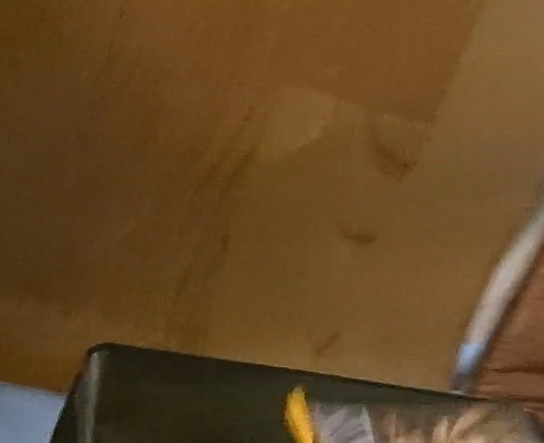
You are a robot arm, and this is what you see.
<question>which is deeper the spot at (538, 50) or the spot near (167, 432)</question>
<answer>The spot at (538, 50), it's more distant.</answer>
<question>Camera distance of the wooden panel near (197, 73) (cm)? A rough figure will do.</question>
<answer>Its depth is about 29 centimetres.</answer>
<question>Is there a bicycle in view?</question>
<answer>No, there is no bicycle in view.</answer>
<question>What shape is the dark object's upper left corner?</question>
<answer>It is rounded.</answer>
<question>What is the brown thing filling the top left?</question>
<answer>A brown, wood-like surface</answer>
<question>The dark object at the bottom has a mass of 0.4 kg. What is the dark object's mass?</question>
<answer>0.4 kg</answer>
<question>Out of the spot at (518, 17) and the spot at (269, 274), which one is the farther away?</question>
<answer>The farther one is the spot at (269, 274).</answer>
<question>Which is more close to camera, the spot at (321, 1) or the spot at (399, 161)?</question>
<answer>The spot at (321, 1) is in front.</answer>
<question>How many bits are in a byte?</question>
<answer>Eight bits</answer>
